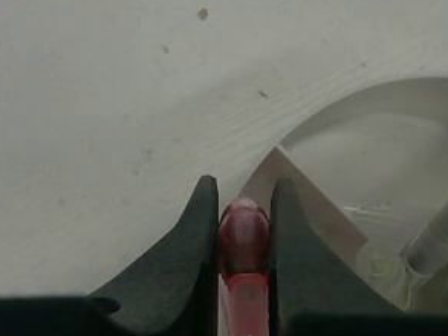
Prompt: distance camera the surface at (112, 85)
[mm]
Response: 278mm.

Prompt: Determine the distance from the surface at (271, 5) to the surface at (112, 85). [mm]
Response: 83mm.

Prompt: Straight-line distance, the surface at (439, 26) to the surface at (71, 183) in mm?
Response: 189mm.

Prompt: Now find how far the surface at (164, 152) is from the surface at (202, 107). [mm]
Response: 27mm.

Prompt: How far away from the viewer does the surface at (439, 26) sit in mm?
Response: 278mm.

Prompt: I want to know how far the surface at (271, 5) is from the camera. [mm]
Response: 279mm.

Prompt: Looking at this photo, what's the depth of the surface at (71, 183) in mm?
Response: 276mm.

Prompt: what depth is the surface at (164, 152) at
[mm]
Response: 276mm.

